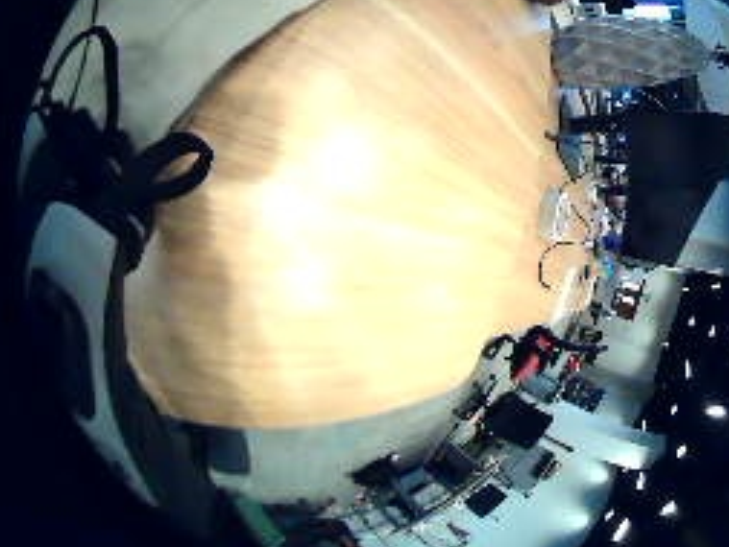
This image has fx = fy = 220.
Question: Could you estimate how far the surface at <384, 205> is from the camera, in inches? Number only.
Answer: 5.7

Question: Is the surface at <321, 358> nearer than 10 inches to the camera or not? Write 1 for yes and 0 for no.
Answer: 1

Question: Work out how far the surface at <338, 251> is from the camera's viewpoint. Answer in inches. Number only.
Answer: 5.5

Question: Does the surface at <491, 156> or the surface at <237, 257> sit farther from the camera?
Answer: surface at <491, 156>

Question: Can you tell how far the surface at <473, 249> is from the camera, in inches? Number only.
Answer: 7.9

Question: How much distance separates the camera from the surface at <482, 76>, in inches? Number only.
Answer: 5.5

